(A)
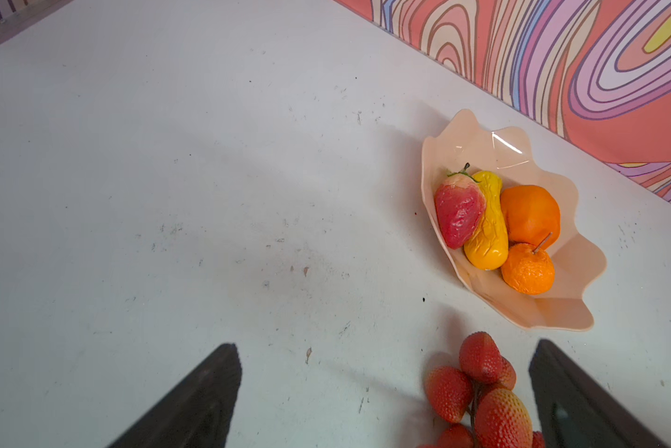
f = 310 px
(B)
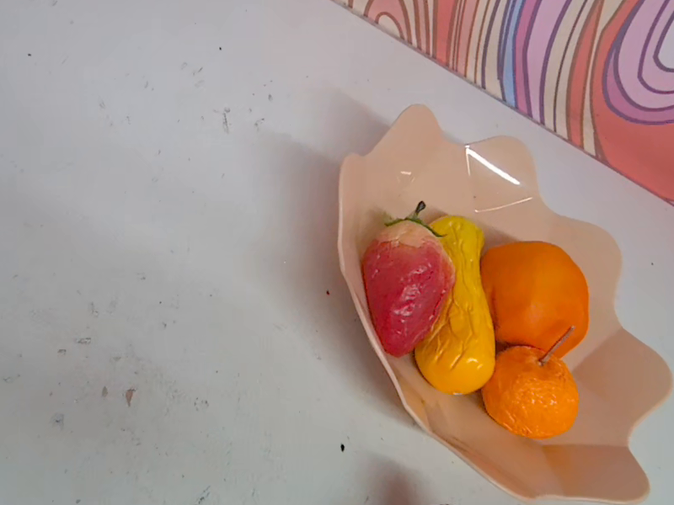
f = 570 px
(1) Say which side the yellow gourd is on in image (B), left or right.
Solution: right
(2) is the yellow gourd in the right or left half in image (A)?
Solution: right
